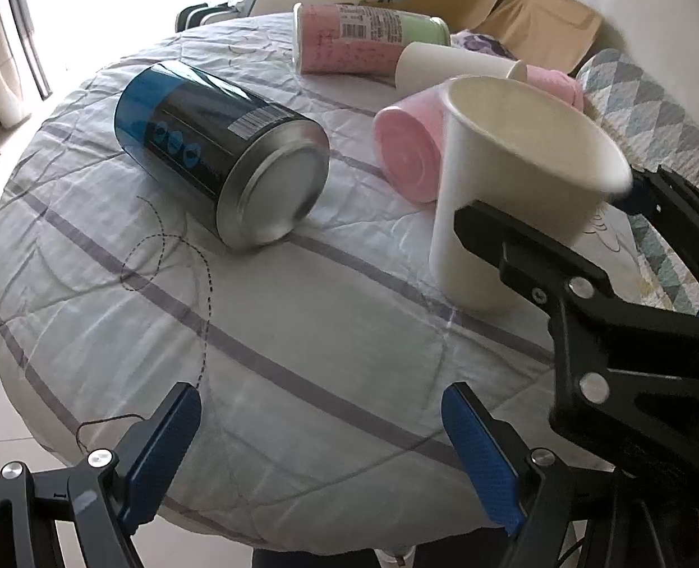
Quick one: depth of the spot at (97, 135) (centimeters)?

About 19cm.

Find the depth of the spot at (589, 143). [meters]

Maybe 0.10m.

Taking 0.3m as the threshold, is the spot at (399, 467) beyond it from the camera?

no

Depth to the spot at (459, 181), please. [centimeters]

It's 11cm away.

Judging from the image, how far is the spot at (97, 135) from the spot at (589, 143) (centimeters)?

~30cm

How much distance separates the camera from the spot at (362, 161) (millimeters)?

That's 199mm.

